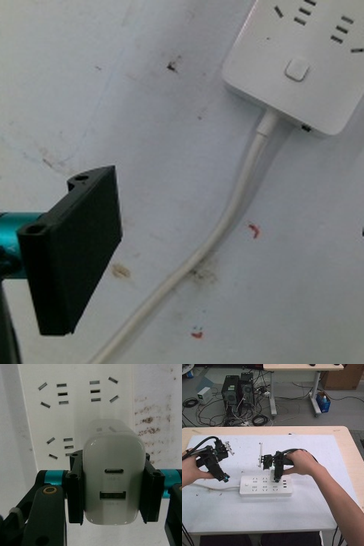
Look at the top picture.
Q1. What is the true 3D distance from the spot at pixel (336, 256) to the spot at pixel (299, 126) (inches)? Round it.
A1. About 4 in.

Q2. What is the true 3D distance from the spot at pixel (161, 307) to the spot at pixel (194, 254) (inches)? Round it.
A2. About 2 in.

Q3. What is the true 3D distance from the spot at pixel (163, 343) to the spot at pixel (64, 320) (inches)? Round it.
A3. About 8 in.

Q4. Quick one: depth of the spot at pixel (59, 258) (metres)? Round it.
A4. Depth: 0.07 m.

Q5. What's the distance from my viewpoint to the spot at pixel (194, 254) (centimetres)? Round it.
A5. Its depth is about 25 cm.

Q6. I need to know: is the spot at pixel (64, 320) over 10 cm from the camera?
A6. no

